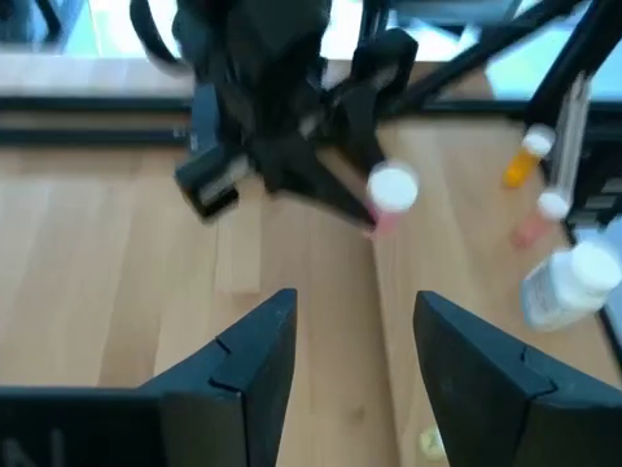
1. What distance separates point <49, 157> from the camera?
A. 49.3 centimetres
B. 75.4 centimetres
A
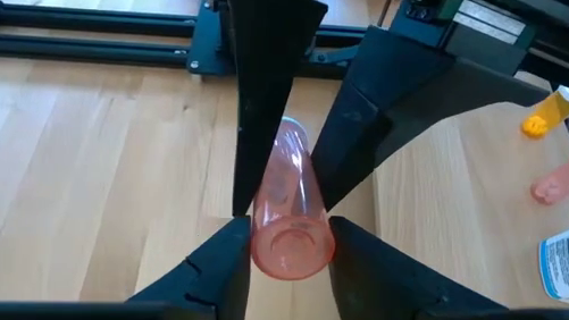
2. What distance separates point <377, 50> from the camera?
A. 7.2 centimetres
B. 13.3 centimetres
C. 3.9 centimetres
B
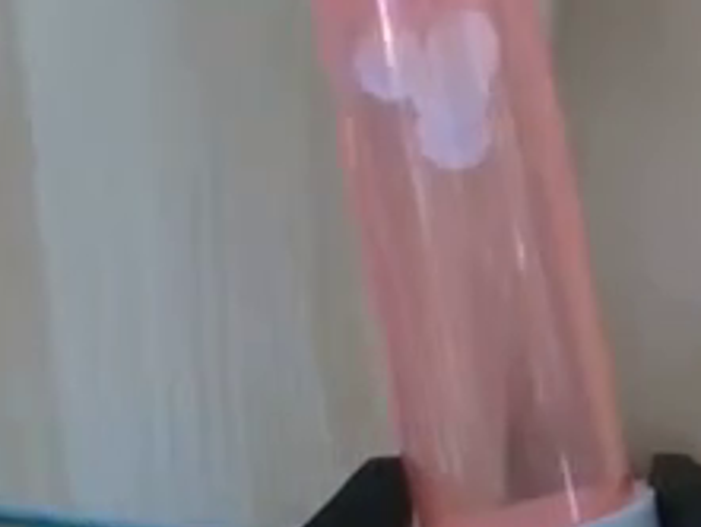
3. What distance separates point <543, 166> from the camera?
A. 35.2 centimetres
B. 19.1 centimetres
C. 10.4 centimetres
C
